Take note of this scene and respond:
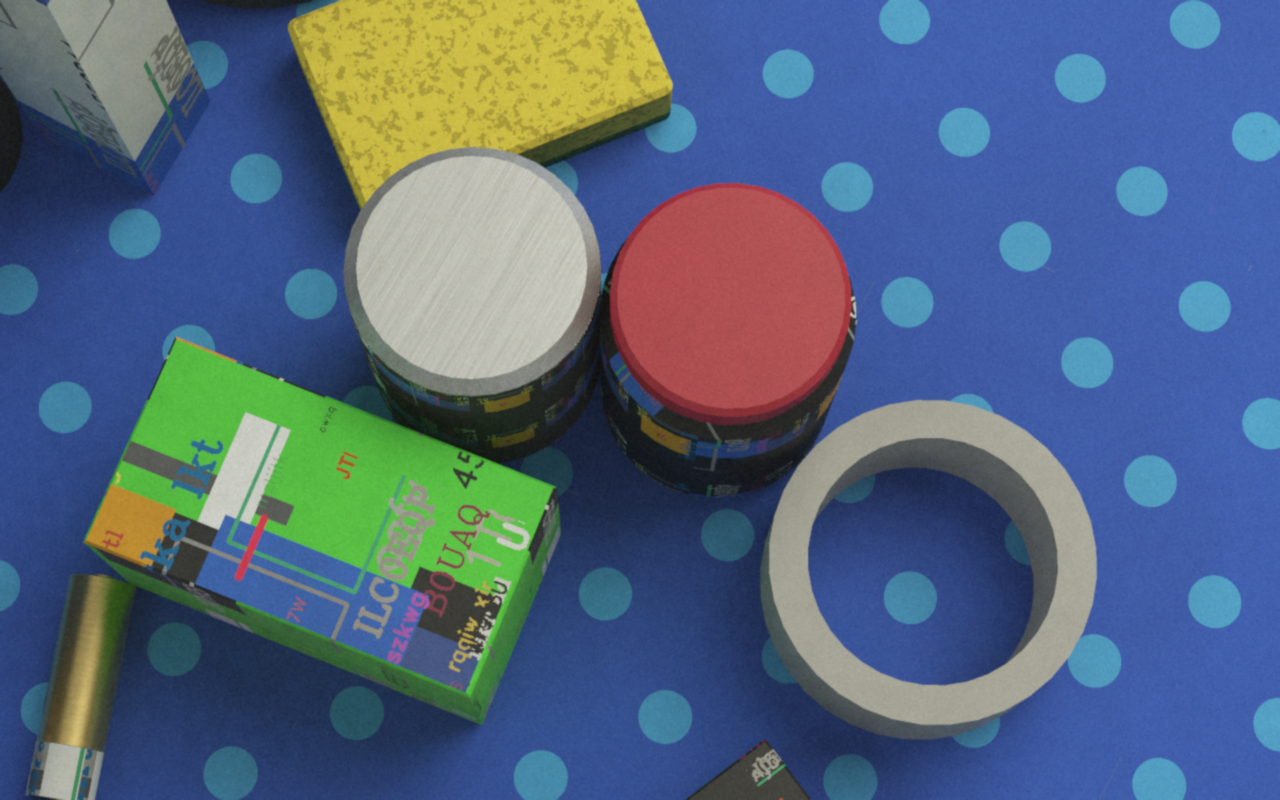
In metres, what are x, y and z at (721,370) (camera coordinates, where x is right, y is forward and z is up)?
(0.023, 0.768, 0.008)

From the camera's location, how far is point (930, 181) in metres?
0.904

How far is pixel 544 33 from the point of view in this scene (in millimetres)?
882

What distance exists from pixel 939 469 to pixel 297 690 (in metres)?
0.217

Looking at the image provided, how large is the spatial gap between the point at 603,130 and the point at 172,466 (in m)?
0.188

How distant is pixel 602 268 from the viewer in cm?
89.6

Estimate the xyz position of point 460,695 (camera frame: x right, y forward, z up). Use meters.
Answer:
(-0.052, 0.789, -0.085)

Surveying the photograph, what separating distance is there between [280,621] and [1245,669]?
30.8 cm

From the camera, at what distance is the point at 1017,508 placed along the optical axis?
0.865m

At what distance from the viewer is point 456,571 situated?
79.1 cm

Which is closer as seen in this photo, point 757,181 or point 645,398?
point 645,398

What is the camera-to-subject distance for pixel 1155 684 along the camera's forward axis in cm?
86.9

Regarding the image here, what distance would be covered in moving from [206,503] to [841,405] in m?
0.215

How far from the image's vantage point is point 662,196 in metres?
0.902

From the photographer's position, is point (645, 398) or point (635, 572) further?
point (635, 572)

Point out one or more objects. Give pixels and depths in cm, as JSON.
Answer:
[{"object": "can", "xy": [478, 301], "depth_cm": 78.0}, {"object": "jar", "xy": [723, 338], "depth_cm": 77.0}]

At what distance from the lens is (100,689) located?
84.7 centimetres
